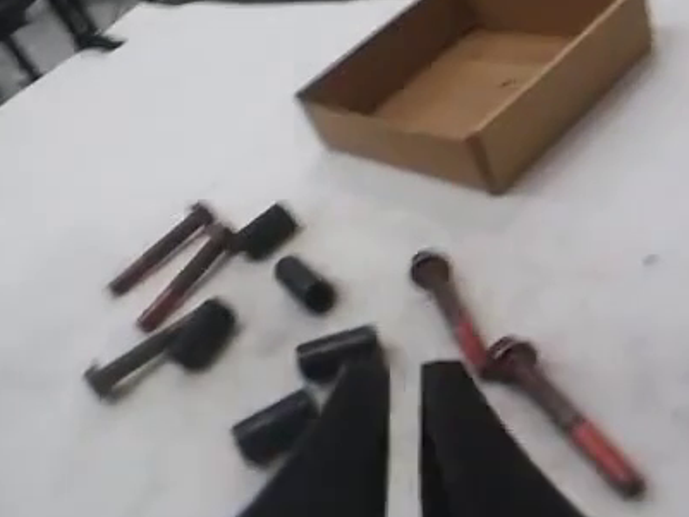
1. Could you estimate how far the sleeve at (337, 349) is from the camera?
(A) 76.0 cm
(B) 35.2 cm
(B)
2. Could you estimate how far the box at (404, 139) is from the camera?
(A) 208.8 cm
(B) 73.0 cm
(C) 123.4 cm
(D) 43.1 cm
(D)
3. Could you estimate how far the spot at pixel (313, 466) is from the camera?
(A) 5.2 cm
(B) 9.1 cm
(B)
